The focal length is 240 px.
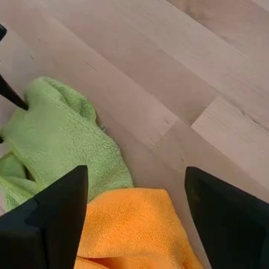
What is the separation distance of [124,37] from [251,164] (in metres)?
0.202

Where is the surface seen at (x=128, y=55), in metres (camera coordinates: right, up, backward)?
(-0.007, 0.094, -0.290)

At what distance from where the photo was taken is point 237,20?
26.7cm

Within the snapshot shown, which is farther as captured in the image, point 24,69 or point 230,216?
point 24,69

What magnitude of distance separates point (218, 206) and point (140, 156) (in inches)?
7.93

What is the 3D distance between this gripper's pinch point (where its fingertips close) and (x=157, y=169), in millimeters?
169

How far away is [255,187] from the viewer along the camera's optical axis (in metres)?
0.255

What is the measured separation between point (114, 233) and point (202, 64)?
0.661 ft

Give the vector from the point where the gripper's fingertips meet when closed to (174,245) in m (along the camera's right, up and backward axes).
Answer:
(0.033, -0.085, -0.118)

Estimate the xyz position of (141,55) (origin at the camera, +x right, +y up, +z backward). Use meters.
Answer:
(0.007, 0.093, -0.287)

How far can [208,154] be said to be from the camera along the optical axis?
265 mm

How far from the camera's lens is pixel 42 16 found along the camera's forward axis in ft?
1.038

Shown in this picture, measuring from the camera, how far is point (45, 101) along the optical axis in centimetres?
28.6

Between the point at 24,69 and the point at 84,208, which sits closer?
the point at 84,208

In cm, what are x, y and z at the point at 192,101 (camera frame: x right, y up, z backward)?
(6.3, 3.7, -27.2)

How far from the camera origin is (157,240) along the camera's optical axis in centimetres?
22.6

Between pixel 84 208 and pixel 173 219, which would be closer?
pixel 84 208

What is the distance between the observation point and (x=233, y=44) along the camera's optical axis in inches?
10.50

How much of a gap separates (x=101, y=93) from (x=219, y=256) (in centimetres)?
24.1

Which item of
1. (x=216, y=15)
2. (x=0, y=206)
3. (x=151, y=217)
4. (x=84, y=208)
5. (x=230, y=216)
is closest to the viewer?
(x=230, y=216)

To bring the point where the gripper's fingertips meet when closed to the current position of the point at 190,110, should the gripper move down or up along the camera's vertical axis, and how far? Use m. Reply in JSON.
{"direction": "up", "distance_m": 0.044}

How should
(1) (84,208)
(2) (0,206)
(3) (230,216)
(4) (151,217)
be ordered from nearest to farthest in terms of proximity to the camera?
1. (3) (230,216)
2. (1) (84,208)
3. (4) (151,217)
4. (2) (0,206)

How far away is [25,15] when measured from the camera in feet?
1.056

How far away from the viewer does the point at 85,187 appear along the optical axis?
9.5 cm

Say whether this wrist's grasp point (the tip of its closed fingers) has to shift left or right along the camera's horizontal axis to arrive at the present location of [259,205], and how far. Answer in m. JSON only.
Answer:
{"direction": "right", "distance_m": 0.032}

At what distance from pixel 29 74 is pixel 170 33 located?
0.188m

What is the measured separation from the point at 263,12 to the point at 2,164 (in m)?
0.341
